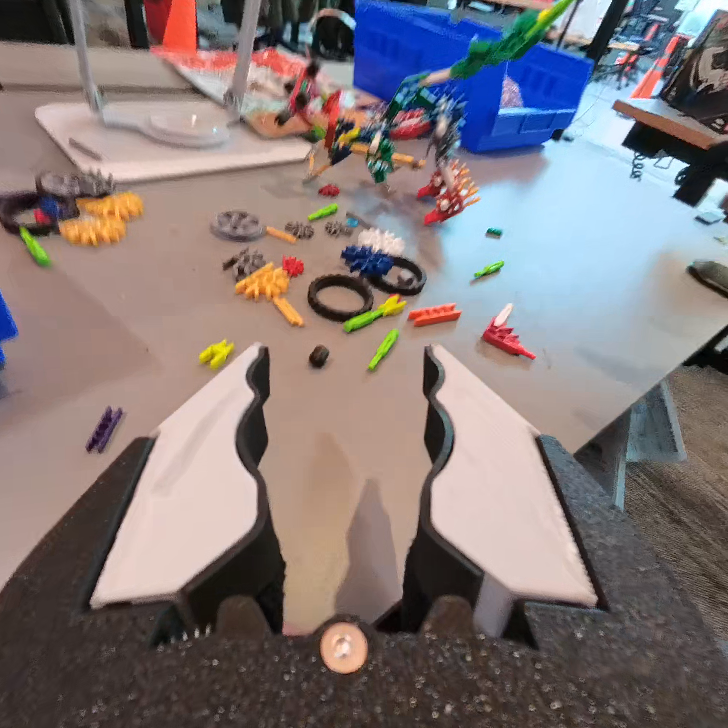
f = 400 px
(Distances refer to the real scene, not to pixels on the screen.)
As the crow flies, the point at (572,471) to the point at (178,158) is 16.3 inches.
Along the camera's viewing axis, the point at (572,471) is 3.2 inches out.
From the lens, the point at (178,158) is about 14.6 inches away.
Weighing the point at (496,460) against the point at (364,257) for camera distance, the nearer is the point at (496,460).
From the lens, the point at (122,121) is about 15.3 inches away.
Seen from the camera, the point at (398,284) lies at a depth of 11.9 inches.
